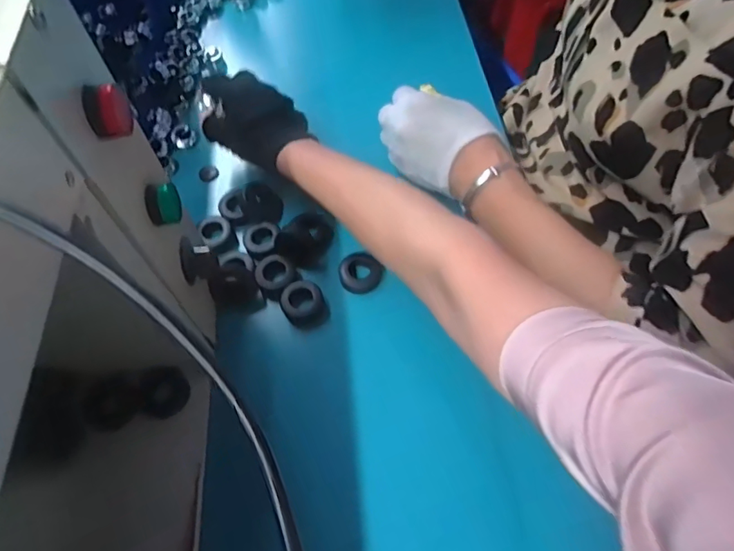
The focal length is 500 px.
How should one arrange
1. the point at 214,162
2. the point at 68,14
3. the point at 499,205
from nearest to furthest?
1. the point at 68,14
2. the point at 499,205
3. the point at 214,162

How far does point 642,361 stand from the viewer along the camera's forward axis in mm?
225

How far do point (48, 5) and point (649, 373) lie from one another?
0.329 metres

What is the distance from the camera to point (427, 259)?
1.068ft

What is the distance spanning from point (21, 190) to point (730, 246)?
38.4 centimetres

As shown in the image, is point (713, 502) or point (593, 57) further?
point (593, 57)

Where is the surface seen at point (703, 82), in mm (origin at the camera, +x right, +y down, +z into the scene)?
(239, -137, 353)

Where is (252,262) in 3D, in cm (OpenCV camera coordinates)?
(-10.8, -1.2, 47.0)

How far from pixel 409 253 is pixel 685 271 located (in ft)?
0.601

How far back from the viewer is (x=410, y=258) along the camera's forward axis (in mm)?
341

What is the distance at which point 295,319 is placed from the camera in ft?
1.474

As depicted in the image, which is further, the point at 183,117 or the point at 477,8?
the point at 477,8

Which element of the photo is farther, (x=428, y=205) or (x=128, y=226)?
(x=428, y=205)

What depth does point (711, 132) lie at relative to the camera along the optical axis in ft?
1.147

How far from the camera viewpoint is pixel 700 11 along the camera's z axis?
1.178 ft

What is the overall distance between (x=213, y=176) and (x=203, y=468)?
1.016ft

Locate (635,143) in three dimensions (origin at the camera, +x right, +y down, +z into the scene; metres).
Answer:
(0.224, -0.110, 0.415)

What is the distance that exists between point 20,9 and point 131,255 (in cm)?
13.0

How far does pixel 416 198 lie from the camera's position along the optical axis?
0.351 meters

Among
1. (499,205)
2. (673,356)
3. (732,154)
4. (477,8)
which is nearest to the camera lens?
(673,356)

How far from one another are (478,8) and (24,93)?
1792 mm

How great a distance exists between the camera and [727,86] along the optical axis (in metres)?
0.340

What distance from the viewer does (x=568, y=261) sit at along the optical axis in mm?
383
